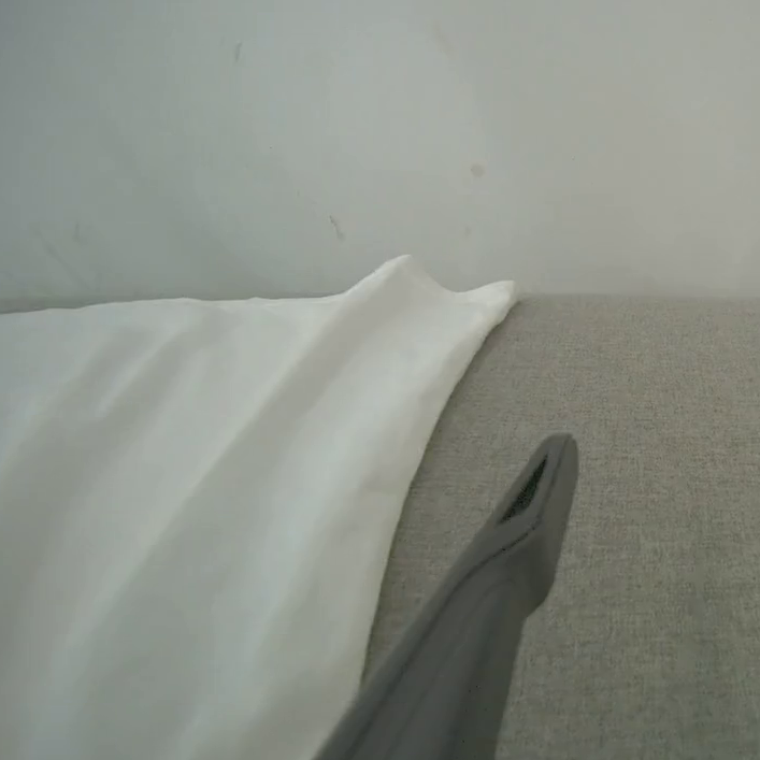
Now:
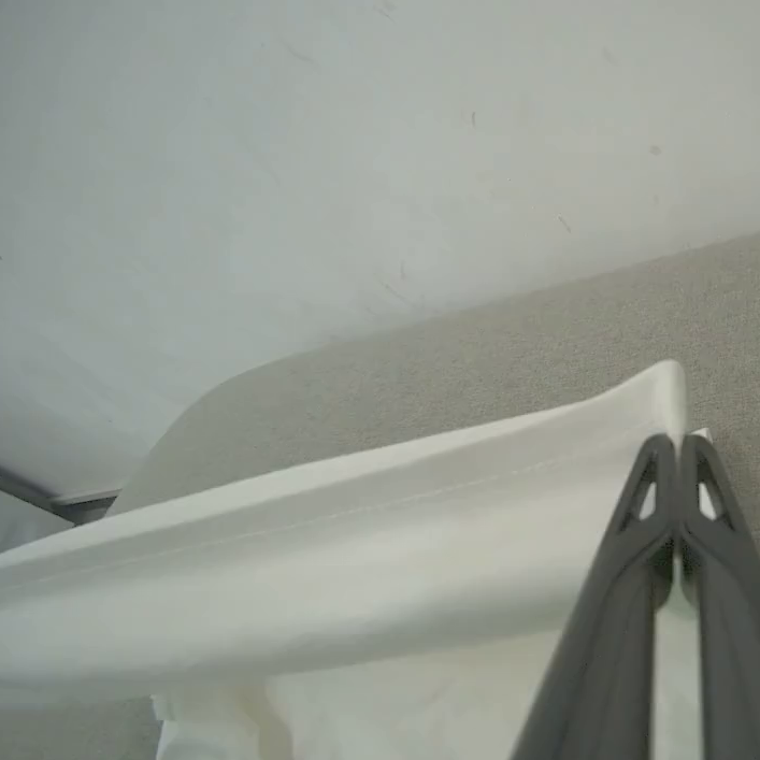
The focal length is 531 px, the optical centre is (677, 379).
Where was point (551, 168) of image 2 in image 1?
[337, 150]
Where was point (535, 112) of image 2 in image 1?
[332, 72]
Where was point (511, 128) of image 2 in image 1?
[292, 81]
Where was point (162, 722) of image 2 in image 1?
out of view
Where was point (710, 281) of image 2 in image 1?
[501, 322]
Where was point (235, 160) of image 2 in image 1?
out of view
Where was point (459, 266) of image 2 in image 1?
[169, 244]
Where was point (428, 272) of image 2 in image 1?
[118, 242]
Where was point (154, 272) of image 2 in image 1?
out of view
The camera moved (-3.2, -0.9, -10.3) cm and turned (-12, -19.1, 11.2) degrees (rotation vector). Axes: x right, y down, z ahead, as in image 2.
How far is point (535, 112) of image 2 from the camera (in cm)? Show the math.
In image 1: (332, 72)
Lens distortion: too large to triangulate
Estimated depth ≈ 48.6 cm
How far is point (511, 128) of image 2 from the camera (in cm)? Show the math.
In image 1: (292, 81)
Lens distortion: too large to triangulate
Estimated depth ≈ 49.9 cm
